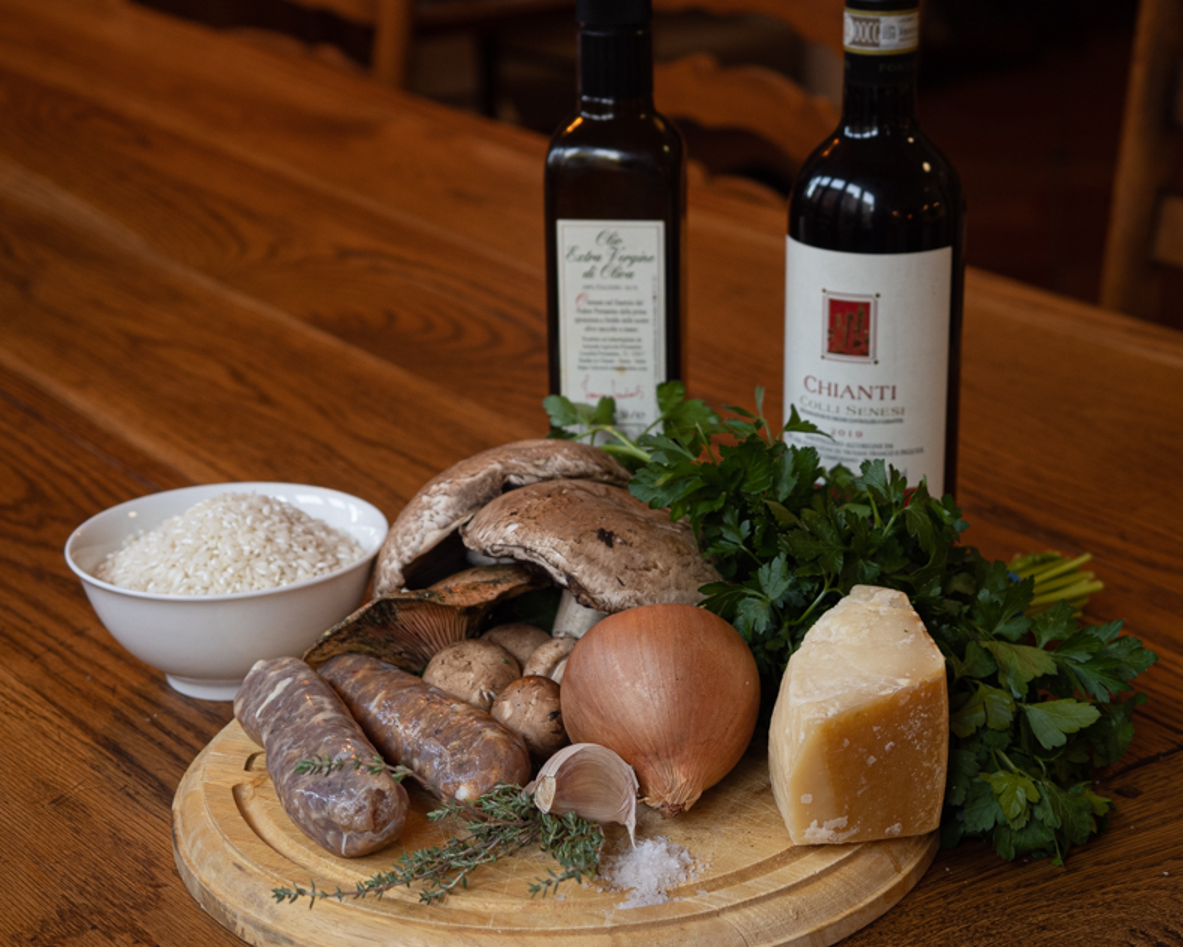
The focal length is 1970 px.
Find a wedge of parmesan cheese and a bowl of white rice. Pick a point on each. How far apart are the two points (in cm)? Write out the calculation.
Wedge of parmesan cheese: pixel (861, 724), depth ≈ 69.1 cm
Bowl of white rice: pixel (225, 576), depth ≈ 82.3 cm
Offset in the image plane ≈ 25.2 cm
Depth offset = 82.3 - 69.1 = 13.2 cm
Total distance = √(offset in the image plane² + depth offset²) = √(25.2² + 13.2²) = 28.4 cm
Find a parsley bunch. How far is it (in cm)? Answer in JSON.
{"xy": [954, 589], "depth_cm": 78.9}
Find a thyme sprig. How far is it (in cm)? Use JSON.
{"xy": [478, 848], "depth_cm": 70.7}
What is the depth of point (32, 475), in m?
1.057
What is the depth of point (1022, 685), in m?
0.733
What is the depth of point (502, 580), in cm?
79.1
